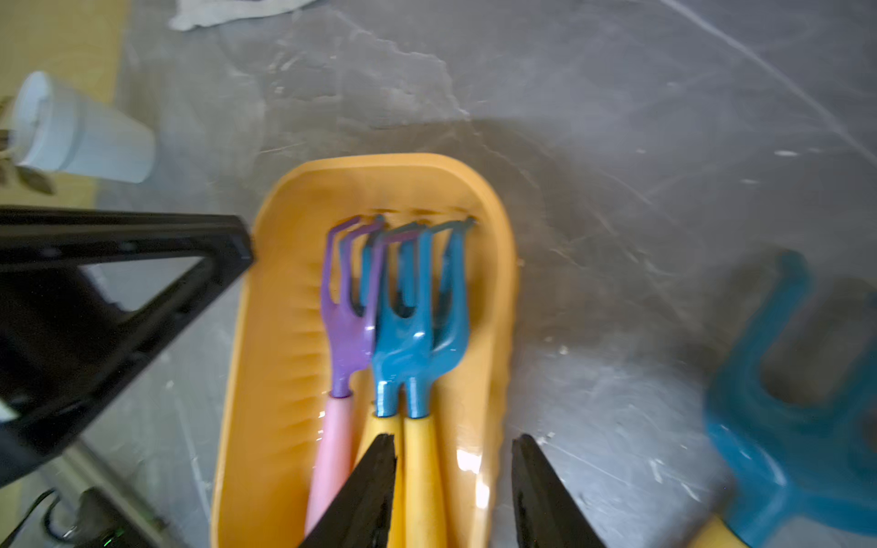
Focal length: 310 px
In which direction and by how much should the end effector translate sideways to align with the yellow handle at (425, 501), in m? 0.013 meters to the left.
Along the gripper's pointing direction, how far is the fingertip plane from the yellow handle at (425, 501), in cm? 4.1 centimeters.
